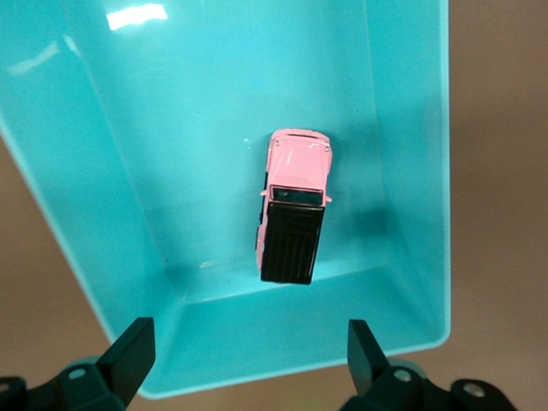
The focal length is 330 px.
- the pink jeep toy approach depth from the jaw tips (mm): 97
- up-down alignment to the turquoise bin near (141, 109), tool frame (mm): up: 127
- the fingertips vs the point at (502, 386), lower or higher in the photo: higher
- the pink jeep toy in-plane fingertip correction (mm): right: 27, up: 55
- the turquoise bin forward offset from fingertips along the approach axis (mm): 123
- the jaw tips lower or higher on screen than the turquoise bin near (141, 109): lower
